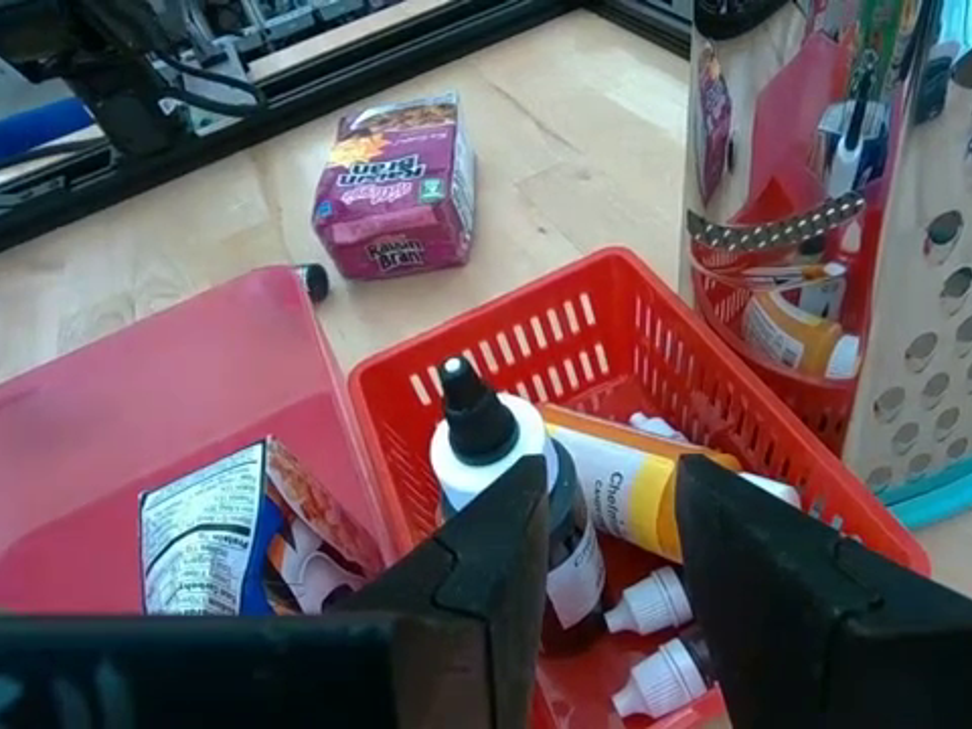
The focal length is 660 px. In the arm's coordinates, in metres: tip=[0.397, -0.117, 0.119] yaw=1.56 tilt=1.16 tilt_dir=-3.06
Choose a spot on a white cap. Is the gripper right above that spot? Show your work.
White cap: at (653, 608)
Going straight down, the gripper lands at: (659, 683)
Gap right in the picture ≈ 0.001 m
Gap up in the picture ≈ 0.022 m
Picture right, in the arm's axes = (cos(yaw), sin(yaw)) = (cos(1.56), sin(1.56)) = (0.011, 1.000)
Picture up, in the arm's axes = (-sin(yaw), cos(yaw)) = (-1.000, 0.011)
Move = gap right × picture right + gap up × picture up = 0.001 × (0.011, 1.000) + 0.022 × (-1.000, 0.011) = (-0.022, 0.001) m
New position = tip + move = (0.397, -0.117) + (-0.022, 0.001) = (0.375, -0.116) m
Length of the move = √((-0.022)² + 0.001²) = 0.022 m
Lined up (within 0.02 m)? 0.022 ≥ 0.02, so no
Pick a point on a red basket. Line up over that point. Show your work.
Red basket: at (590, 341)
Going straight down, the gripper lands at: (659, 683)
Gap right in the picture ≈ -0.010 m
Gap up in the picture ≈ 0.123 m
Picture right, in the arm's axes = (cos(yaw), sin(yaw)) = (cos(1.56), sin(1.56)) = (0.011, 1.000)
Picture up, in the arm's axes = (-sin(yaw), cos(yaw)) = (-1.000, 0.011)
Move = gap right × picture right + gap up × picture up = -0.010 × (0.011, 1.000) + 0.123 × (-1.000, 0.011) = (-0.123, -0.009) m
New position = tip + move = (0.397, -0.117) + (-0.123, -0.009) = (0.274, -0.126) m
Length of the move = √((-0.123)² + (-0.009)²) = 0.123 m
Lined up to begin with (within 0.02 m)? 0.123 ≥ 0.02, so no
